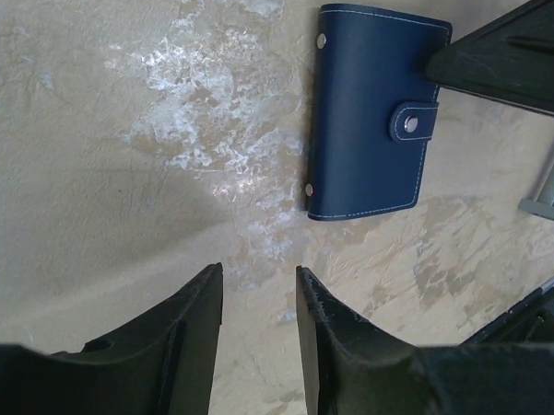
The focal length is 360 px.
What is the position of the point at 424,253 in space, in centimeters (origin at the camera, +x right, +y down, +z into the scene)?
(11.3, 3.5, 27.3)

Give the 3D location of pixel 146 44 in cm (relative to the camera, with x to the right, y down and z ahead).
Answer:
(-5.0, -6.3, 13.9)

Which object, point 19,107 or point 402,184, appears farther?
point 402,184

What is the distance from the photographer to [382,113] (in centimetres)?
18.5

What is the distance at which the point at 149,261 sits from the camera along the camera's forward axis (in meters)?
0.165

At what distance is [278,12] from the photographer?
16.1 centimetres

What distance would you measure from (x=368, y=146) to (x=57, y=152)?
5.56 inches

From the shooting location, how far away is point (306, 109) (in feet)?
0.601

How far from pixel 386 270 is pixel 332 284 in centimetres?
4.9

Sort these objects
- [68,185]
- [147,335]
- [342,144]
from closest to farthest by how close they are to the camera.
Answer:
1. [147,335]
2. [68,185]
3. [342,144]

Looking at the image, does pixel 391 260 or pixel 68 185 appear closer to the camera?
pixel 68 185

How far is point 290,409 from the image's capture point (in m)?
0.250

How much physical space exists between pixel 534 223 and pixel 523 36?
0.267 meters

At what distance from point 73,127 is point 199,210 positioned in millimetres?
62

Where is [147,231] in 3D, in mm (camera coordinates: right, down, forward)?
(-58, 11, 161)

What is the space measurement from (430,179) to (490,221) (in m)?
0.104

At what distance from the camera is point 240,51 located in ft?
0.518

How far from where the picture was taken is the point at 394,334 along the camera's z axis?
11.31 inches

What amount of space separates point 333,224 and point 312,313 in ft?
0.417

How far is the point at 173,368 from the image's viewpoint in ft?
0.236

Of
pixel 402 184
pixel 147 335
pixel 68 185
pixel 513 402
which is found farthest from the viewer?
pixel 402 184

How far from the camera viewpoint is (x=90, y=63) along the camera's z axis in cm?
13.1

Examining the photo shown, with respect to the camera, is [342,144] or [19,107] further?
[342,144]
